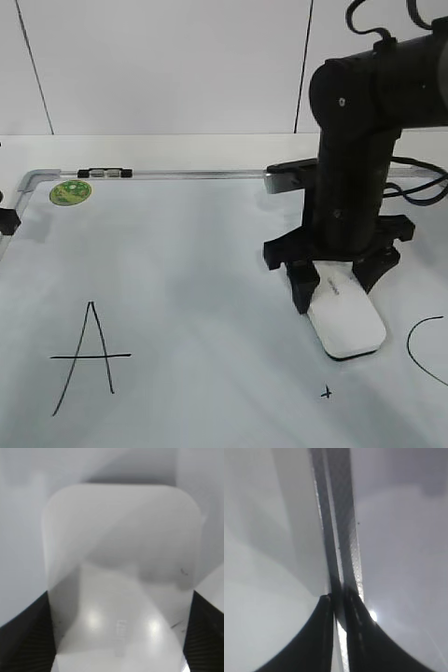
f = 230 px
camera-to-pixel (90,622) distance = 10 cm
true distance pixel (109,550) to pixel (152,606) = 3 cm
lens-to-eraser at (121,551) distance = 9 cm
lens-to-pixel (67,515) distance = 9 cm
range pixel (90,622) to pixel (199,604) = 5 cm
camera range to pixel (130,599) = 10 cm
